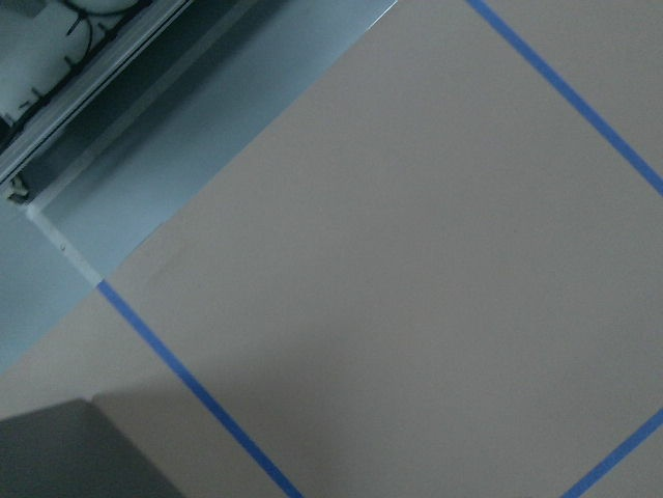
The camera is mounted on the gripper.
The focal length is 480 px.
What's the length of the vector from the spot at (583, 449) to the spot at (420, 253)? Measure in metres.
0.224 m or so.
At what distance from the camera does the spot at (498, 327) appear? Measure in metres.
The spot at (498, 327) sits about 0.413 m away.
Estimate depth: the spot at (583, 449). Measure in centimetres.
Estimated at 41.8 cm.
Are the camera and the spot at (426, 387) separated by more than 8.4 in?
Yep.
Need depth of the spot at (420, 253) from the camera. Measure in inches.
It's 16.2 in away.
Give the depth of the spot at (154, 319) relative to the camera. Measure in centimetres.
About 42.3 cm.
